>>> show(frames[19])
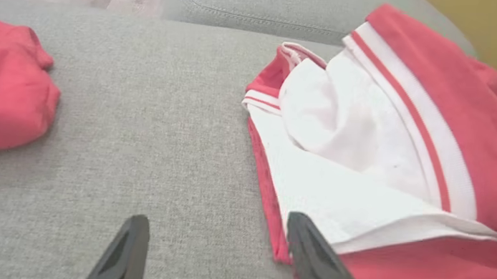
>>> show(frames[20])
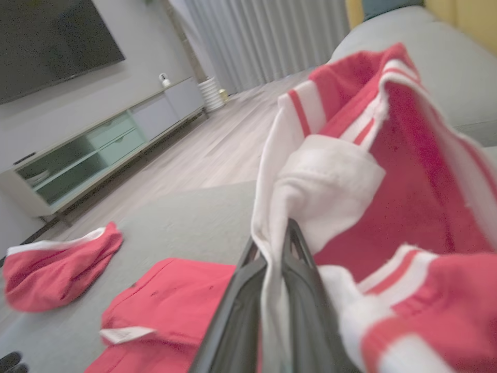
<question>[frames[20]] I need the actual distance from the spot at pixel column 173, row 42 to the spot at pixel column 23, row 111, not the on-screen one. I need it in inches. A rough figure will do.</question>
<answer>Around 76 in.</answer>
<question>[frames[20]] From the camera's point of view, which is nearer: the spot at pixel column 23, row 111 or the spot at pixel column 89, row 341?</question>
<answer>I'd say the spot at pixel column 89, row 341.</answer>
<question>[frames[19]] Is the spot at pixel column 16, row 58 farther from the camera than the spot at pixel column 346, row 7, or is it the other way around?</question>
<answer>That's the spot at pixel column 346, row 7.</answer>
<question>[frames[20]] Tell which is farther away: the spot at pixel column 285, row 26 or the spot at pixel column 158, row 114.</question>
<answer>The spot at pixel column 285, row 26 lies farther out.</answer>
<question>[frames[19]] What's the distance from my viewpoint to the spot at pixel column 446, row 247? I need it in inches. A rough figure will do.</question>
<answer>It's about 7 in away.</answer>
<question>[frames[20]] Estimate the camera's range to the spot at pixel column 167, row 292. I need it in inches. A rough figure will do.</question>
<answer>That's 9 in.</answer>
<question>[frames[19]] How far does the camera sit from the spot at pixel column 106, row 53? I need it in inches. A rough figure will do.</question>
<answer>About 11 in.</answer>
